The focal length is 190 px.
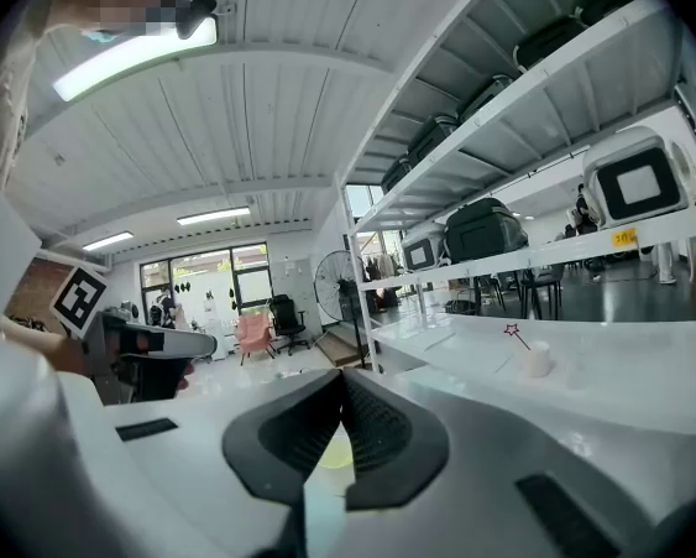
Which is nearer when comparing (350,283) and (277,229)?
(350,283)

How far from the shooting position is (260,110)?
1.406 m

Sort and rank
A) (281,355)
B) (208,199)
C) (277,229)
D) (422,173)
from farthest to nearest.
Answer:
(277,229) > (281,355) > (208,199) > (422,173)

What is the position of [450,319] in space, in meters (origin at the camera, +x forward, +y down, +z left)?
(1.240, 0.296, -0.742)

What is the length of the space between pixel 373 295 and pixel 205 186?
4.003 metres

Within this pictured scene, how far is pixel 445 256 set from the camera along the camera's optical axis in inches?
33.76

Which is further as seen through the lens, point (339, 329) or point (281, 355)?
point (339, 329)

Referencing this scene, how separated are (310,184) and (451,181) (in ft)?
8.322

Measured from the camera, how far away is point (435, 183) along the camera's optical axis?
0.823m

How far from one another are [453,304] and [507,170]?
1.904 meters

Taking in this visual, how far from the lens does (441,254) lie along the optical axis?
0.867 metres

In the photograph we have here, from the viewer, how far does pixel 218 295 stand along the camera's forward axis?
3932 mm

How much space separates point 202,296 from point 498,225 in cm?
522.7

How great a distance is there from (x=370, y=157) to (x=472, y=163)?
0.728 meters

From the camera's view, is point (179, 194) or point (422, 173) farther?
point (179, 194)

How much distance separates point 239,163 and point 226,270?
9.198 feet

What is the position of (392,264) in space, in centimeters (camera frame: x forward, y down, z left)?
(497.6, -40.2, -120.7)

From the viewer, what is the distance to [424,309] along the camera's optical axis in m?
1.635

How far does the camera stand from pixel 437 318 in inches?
52.70

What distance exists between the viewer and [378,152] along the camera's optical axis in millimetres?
1131

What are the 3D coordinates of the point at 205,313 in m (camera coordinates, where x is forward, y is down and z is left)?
(3.526, 0.778, 3.158)

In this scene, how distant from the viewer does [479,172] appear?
732 millimetres

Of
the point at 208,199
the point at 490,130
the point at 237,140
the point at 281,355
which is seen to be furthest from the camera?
the point at 281,355
